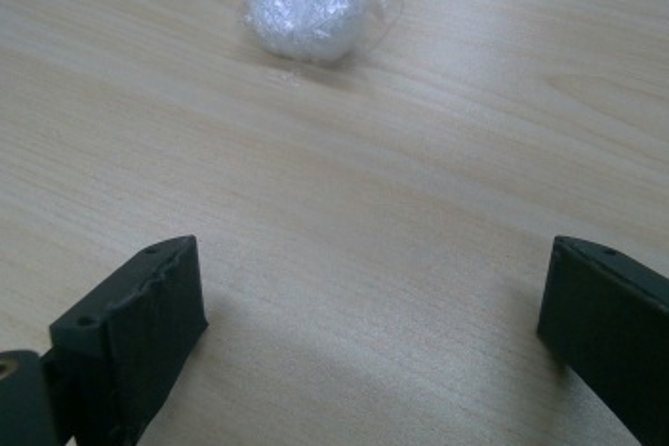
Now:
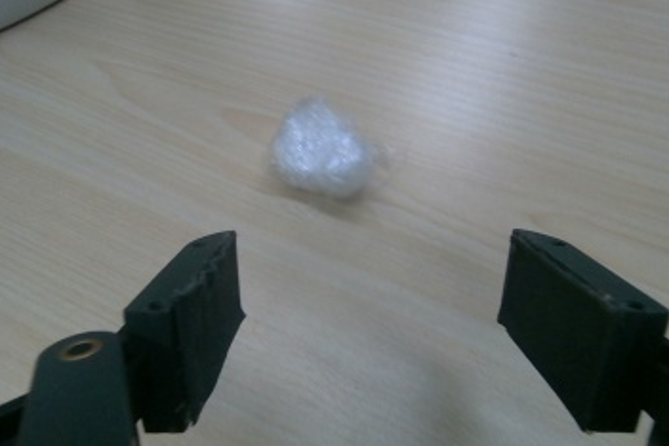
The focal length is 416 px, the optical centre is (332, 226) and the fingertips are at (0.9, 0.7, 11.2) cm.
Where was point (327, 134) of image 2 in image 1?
out of view
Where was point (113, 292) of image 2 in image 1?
[70, 169]
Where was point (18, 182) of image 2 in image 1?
out of view
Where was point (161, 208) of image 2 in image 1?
[122, 81]
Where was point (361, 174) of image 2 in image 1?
[350, 27]
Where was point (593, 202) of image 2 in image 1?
[621, 64]
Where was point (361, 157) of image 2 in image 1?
[349, 5]
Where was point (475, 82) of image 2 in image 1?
out of view
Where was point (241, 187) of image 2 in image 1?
[214, 57]
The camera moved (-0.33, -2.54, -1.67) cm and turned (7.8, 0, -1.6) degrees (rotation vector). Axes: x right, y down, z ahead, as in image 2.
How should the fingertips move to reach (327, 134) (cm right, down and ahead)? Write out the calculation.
Match in image 1: out of view, so can't triangulate
Depth by eye ~ 17.6 cm
Right of the camera = (x - centre x) * depth / focal length = (327 - 332) * 17.6 / 416 = -0.2 cm
Down from the camera = (y - centre y) * depth / focal length = (134 - 226) * 17.6 / 416 = -3.9 cm
Offset = (right, down, depth) - fingertips = (-0.2, -3.9, 17.6) - (0.9, 0.7, 11.2) = (-1.1, -4.6, 6.4) cm
If I closed now, would that point be between the fingertips? no
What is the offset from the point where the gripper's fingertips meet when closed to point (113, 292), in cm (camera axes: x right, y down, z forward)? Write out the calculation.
Match in image 1: (70, 169)
Lens distortion: small
With the camera's turn undone = (70, 169) rotated by (-7.8, 0, 1.6) degrees = (74, 219)
Disparity in y = 219 - 292 = -73 px
Pixels from centre = 219 - 226 = -7 px
Depth = (focal length * move down - pixels from centre * move ahead) / disparity = (416 * (-2.54) - (-7) * (-1.67)) / (-73) = (-1056.64 - 11.69) / (-73) = -1068.33 / (-73) = 14.6 cm
Right of the camera = (x - centre x) * depth / focal length = (113 - 332) * 14.6 / 416 = -7.7 cm
Down from the camera = (y - centre y) * depth / focal length = (292 - 226) * 14.6 / 416 = 2.3 cm
Offset = (right, down, depth) - fingertips = (-7.7, 2.3, 14.6) - (0.9, 0.7, 11.2) = (-8.6, 1.6, 3.4) cm
If I closed now, would that point be between the fingertips? no
